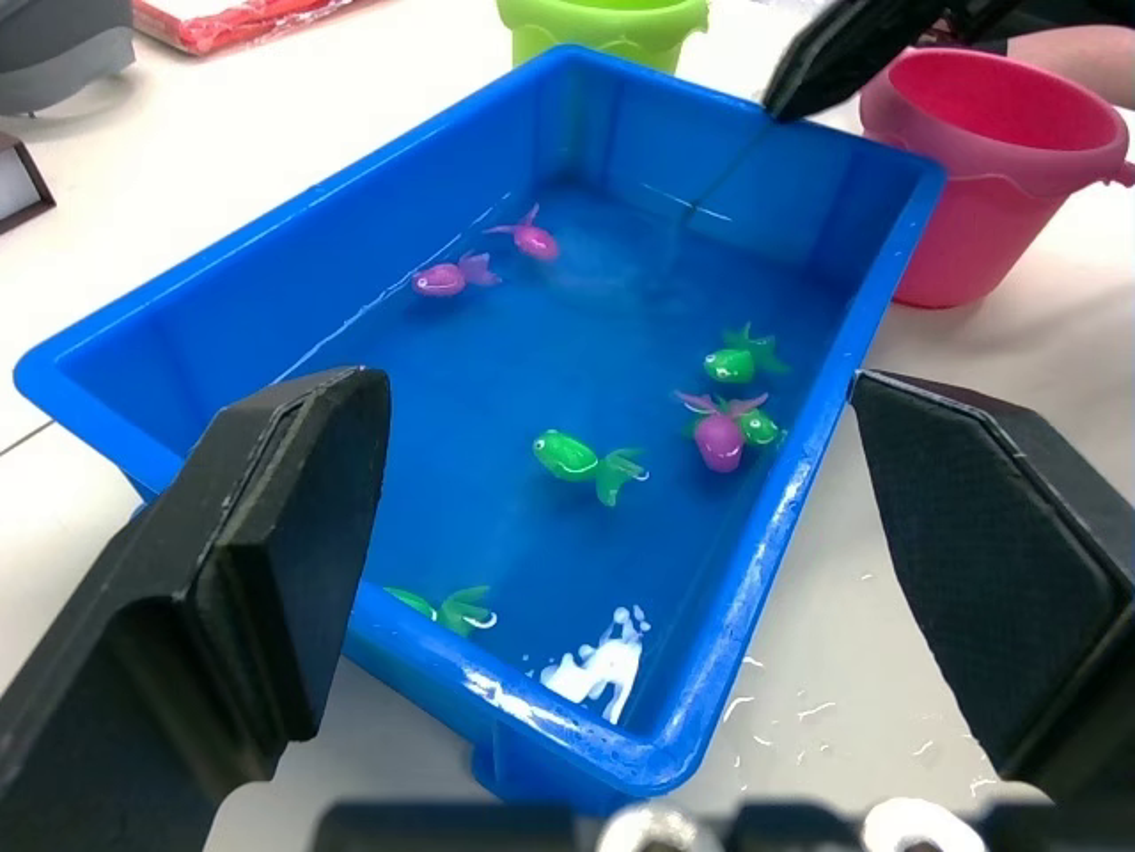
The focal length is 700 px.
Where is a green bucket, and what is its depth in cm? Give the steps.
Pixel: (641, 31)
Opposite edges: (513, 37), (687, 37)
Size in pixels = 687 − 513 = 174 px
Actual size ≈ 9.2 cm
Distance = focal length × actual size / size in pixels = 700 × 9.2 / 174 = 37.0 cm
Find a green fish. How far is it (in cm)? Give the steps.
Pixel: (573, 462)
Opposite edges: (543, 433), (624, 480)
Size in pixels = √((624 − 543)² + (480 − 433)²) = 94 px
Actual size ≈ 3.3 cm
Distance = focal length × actual size / size in pixels = 700 × 3.3 / 94 = 24.6 cm
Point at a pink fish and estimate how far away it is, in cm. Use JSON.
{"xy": [444, 279], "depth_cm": 29.8}
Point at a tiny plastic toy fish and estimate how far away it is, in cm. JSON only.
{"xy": [458, 613], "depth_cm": 21.0}
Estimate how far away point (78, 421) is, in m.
0.16
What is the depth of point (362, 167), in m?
0.25
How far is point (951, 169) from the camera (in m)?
0.29
